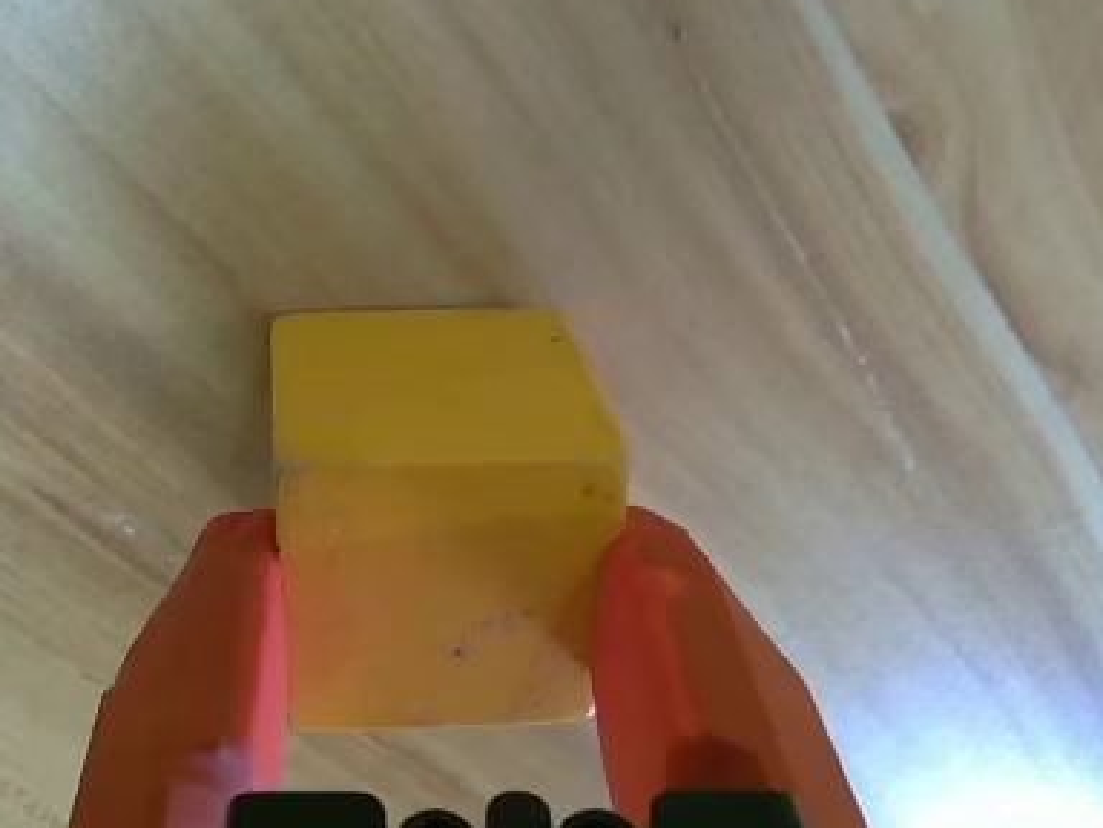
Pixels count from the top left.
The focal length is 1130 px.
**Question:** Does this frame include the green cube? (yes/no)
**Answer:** No.

